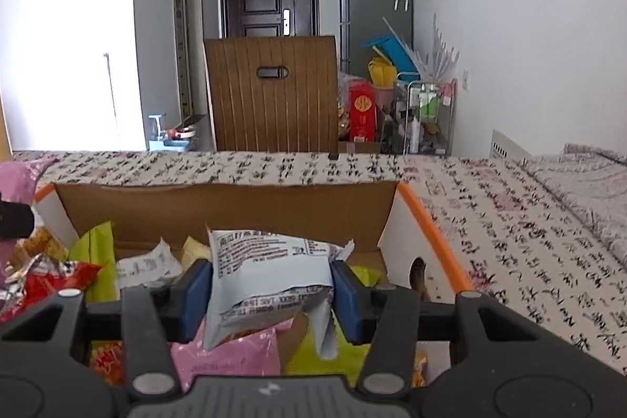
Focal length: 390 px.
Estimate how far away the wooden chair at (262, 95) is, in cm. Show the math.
Real size ≈ 36.7 cm
Edges: (210, 97), (337, 94)
Size in the image = √((337 − 210)² + (97 − 94)²) = 127 px
Depth = focal length × real size / size in the image = 390 × 36.7 / 127 = 112.7 cm
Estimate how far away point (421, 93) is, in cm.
171.0
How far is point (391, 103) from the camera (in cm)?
211.4
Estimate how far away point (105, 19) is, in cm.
243.8
